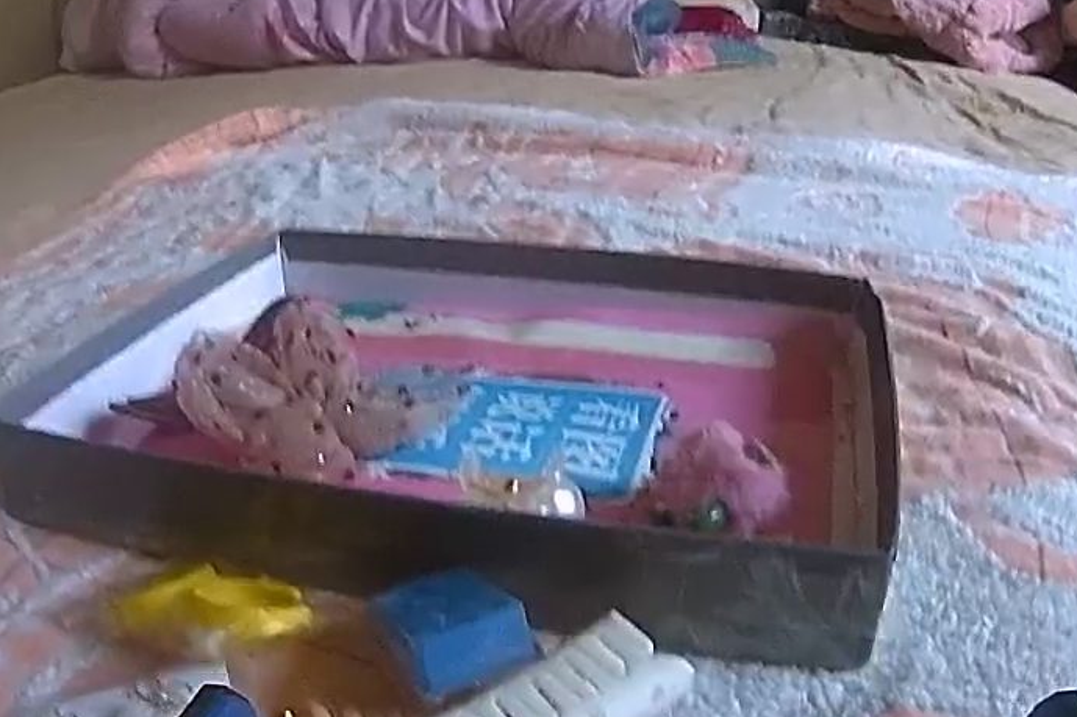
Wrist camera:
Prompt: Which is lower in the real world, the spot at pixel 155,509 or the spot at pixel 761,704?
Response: spot at pixel 761,704

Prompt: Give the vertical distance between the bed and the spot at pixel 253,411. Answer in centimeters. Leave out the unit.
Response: 3.4

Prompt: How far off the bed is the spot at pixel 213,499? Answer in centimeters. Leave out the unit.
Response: 3.3

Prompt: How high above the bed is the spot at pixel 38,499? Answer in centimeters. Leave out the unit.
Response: 2.0

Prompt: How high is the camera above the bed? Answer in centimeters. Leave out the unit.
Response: 18.6

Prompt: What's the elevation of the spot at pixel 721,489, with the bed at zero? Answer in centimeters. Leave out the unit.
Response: 2.9

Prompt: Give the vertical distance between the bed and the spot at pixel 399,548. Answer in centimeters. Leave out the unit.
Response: 2.7

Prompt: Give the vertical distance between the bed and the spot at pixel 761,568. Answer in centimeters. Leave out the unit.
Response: 3.6

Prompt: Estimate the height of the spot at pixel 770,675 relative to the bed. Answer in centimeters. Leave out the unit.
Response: 0.0

